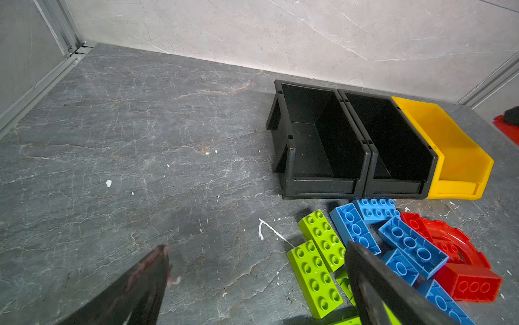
Going by the photo, to move the yellow plastic bin at <463, 166> to where the green brick at <319, 290> is, would you go right or left?

Left.

Tell me whether the green brick at <319, 290> needs to go down or up in the image to reach the yellow plastic bin at <463, 166>.

Up.

